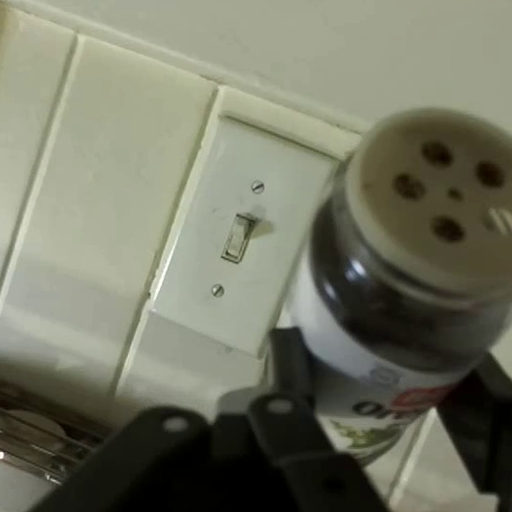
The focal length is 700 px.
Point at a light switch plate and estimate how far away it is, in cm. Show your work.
Pixel: (260, 177)
Edge pixels: (202, 333), (290, 111)
Size in pixels = sqrt((290 - 202)^2 + (333 - 111)^2) = 239 px
Real size: about 12.1 cm
Depth = focal length * real size / size in pixels = 700 * 12.1 / 239 = 35.4 cm
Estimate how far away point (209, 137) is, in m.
0.354
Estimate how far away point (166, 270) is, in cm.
36.5
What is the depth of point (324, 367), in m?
0.149
